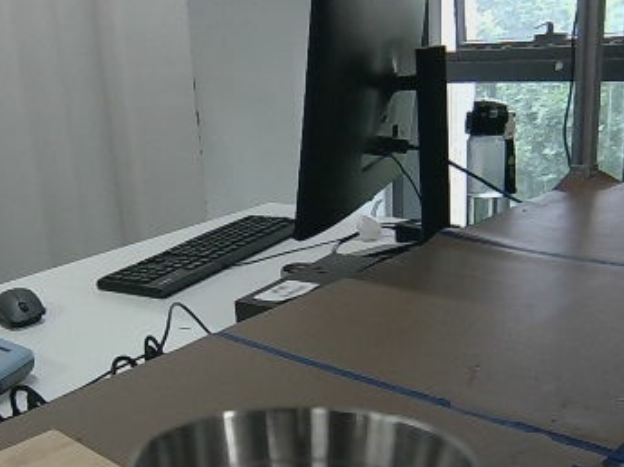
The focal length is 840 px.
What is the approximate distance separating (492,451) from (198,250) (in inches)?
36.64

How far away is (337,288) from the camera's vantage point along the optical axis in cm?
94.6

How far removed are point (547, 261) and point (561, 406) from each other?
378 mm

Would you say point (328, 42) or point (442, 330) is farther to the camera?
point (328, 42)

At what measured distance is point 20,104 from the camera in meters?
2.723

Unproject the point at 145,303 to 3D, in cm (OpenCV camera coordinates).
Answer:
(-25.1, 10.4, 125.1)

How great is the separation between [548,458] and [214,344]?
1.127 ft

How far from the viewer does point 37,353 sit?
1074mm

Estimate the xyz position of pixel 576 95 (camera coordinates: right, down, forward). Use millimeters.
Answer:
(399, -208, 1351)

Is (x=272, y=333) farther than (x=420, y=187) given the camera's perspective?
No

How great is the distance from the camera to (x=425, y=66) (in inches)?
45.93

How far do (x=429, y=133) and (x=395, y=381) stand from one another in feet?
1.823

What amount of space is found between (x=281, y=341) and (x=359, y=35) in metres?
0.439

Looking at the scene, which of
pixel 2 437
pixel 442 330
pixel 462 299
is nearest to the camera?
pixel 2 437

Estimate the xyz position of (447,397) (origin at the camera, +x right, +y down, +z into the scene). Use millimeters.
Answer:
(107, 129, 666)

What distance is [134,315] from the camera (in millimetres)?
1199

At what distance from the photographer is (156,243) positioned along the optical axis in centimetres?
158.1

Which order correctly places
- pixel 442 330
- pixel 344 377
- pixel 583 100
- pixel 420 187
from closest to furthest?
pixel 344 377, pixel 442 330, pixel 420 187, pixel 583 100

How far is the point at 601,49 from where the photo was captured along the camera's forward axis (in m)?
1.327

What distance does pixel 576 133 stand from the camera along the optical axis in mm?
1362

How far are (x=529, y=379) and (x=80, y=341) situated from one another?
25.40 inches

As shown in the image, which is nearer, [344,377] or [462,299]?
[344,377]

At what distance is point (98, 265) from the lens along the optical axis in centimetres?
146.6
